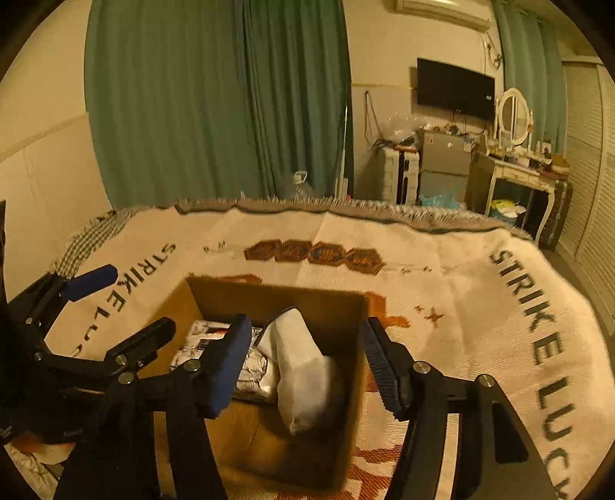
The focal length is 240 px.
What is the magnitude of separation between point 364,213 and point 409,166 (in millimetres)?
1186

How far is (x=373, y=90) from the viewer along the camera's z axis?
1504 mm

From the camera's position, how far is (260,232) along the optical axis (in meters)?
0.50

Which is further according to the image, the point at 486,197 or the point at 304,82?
the point at 304,82

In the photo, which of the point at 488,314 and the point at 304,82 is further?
the point at 304,82

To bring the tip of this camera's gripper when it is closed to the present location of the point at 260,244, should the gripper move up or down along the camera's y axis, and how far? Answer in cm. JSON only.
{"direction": "up", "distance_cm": 6.5}

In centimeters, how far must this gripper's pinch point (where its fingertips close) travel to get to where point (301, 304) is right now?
11.3

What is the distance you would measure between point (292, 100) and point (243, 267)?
1.89 metres

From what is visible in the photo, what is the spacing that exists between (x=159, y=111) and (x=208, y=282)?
123.6 cm

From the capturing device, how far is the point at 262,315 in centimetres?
26.1

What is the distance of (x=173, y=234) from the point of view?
1.750 feet

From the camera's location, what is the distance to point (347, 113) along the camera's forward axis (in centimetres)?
168.5

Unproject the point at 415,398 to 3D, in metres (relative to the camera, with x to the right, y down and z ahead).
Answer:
(0.038, 0.049, 0.066)

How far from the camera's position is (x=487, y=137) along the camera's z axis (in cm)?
133.2

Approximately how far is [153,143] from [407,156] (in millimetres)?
1537

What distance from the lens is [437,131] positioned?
130.5cm

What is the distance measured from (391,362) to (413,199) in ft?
5.58

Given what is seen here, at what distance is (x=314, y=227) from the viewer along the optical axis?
0.48 meters

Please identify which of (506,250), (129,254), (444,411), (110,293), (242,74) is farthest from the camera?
(242,74)

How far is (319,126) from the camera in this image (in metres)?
1.82

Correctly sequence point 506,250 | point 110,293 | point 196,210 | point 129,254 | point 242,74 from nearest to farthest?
1. point 506,250
2. point 110,293
3. point 129,254
4. point 196,210
5. point 242,74

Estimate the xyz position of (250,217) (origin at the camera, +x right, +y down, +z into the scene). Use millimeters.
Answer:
(-135, -97, 550)

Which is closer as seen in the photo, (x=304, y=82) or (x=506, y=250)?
(x=506, y=250)

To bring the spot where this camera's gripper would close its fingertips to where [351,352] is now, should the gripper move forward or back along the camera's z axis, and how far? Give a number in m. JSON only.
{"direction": "forward", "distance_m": 0.129}

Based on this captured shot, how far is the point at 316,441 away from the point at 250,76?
230.8 cm

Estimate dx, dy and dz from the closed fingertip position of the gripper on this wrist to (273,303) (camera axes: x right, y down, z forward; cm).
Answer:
(-3.7, 1.2, 11.9)

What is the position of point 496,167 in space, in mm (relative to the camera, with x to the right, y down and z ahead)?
(1348, -643, 1194)
